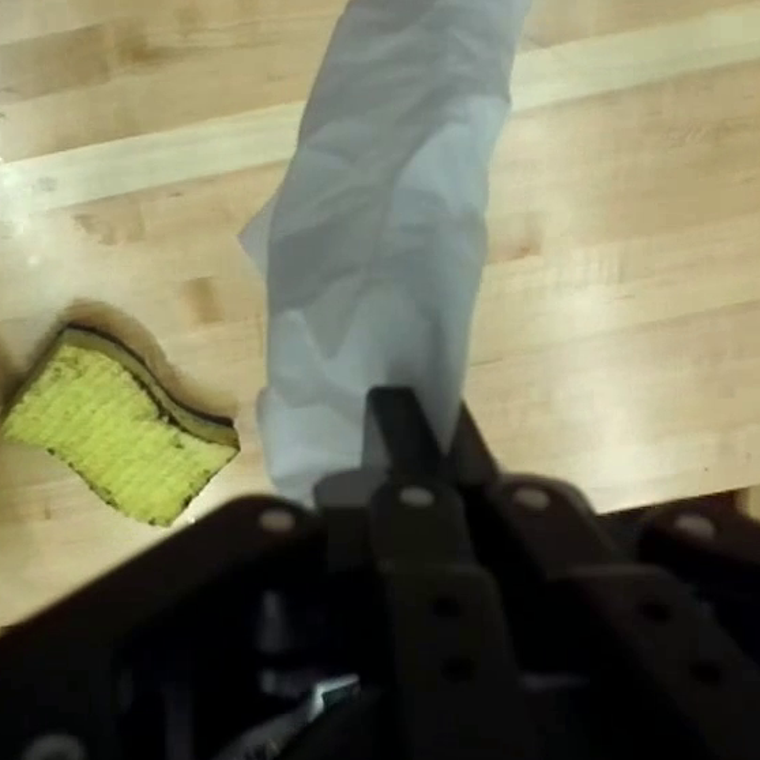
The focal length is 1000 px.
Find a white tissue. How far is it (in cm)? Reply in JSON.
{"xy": [365, 243], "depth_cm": 16.9}
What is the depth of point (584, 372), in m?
0.543
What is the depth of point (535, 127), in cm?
47.2
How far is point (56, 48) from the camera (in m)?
0.442
